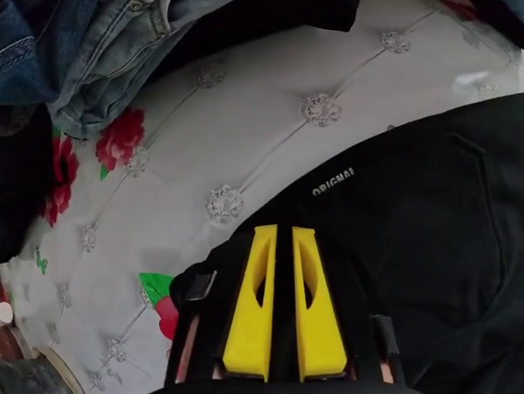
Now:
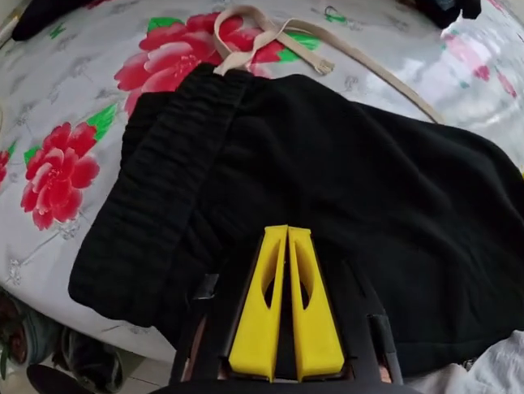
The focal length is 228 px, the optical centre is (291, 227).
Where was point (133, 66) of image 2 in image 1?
hidden
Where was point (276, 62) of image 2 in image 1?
hidden
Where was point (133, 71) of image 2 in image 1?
hidden
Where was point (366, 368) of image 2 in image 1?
on the gripper
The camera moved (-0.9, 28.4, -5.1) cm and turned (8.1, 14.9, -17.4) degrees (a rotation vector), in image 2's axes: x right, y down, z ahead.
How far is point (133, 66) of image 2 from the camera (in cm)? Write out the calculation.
Match in image 1: hidden, so can't triangulate
Depth ≈ 17.6 cm
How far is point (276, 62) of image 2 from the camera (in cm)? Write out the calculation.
Match in image 1: hidden, so can't triangulate
Depth ≈ 20.2 cm
